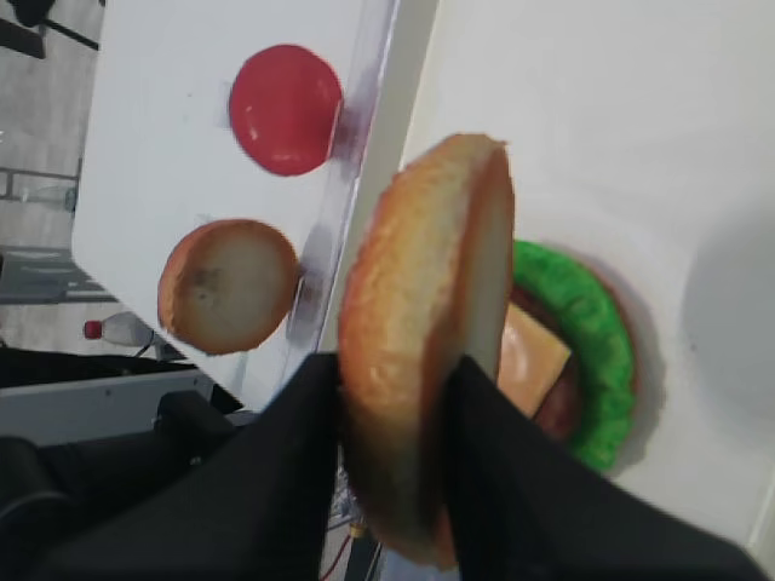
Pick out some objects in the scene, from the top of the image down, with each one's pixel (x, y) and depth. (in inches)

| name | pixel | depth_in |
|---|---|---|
| green lettuce ring | [590, 321] | 10.2 |
| clear plastic bottle | [121, 328] | 40.0 |
| cheese slice | [533, 358] | 9.7 |
| brown burger patty | [560, 412] | 9.9 |

